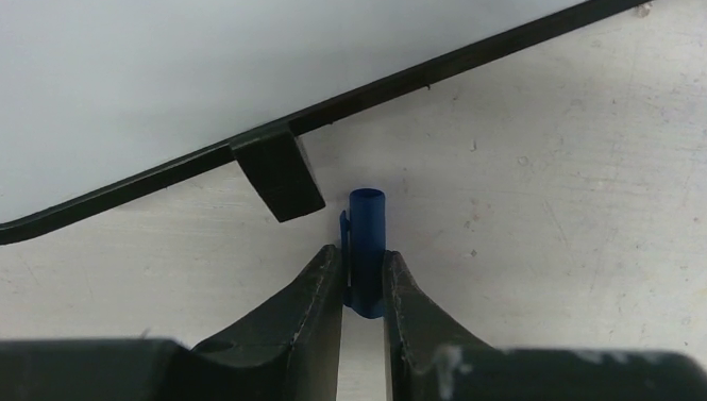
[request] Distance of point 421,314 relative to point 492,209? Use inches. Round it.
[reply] 3 inches
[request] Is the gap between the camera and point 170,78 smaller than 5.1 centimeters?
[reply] Nope
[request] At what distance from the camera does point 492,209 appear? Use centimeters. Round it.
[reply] 15 centimeters
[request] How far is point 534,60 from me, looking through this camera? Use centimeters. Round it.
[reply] 13 centimeters
